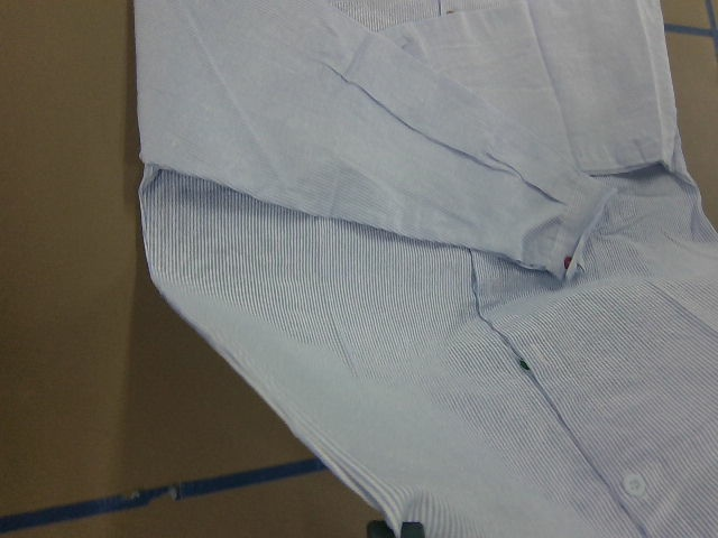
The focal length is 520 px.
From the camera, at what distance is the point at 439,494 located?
0.662ft

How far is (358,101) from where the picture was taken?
450mm

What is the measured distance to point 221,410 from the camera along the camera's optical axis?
0.380m

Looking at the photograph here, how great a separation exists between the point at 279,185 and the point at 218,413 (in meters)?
0.180

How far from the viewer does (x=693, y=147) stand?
582mm

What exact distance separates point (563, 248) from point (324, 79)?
0.270 metres

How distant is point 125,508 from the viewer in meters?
0.351

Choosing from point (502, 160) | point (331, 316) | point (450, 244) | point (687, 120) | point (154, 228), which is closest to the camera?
point (154, 228)

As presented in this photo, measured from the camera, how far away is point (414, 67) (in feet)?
1.546

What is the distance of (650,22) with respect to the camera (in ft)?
1.908

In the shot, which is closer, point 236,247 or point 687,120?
point 236,247

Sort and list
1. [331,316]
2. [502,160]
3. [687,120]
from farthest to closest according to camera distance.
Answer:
[687,120], [502,160], [331,316]

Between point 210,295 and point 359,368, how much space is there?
0.127 m

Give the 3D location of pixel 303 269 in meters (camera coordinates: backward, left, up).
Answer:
(-0.413, 0.044, 0.002)

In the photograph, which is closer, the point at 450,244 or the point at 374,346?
the point at 374,346

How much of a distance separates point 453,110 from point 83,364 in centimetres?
36.8

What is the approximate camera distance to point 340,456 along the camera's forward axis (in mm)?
206

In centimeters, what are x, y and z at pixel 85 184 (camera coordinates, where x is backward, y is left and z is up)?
(-37.5, 19.7, 6.3)

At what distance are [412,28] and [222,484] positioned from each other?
1.364 feet

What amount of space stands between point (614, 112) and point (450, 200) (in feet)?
0.748

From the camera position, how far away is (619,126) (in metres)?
0.546

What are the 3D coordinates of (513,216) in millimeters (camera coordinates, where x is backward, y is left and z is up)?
(-482, -142, 51)
